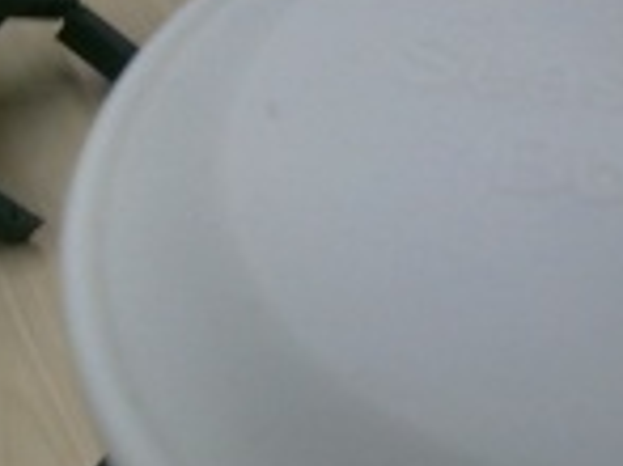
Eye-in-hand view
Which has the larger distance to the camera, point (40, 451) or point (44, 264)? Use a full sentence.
Of the pair point (40, 451) and point (44, 264), the one farther out is point (44, 264).

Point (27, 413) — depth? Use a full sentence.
Point (27, 413) appears at a camera distance of 0.357 meters.

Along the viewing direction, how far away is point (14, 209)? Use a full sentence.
Point (14, 209) sits 0.395 meters from the camera.

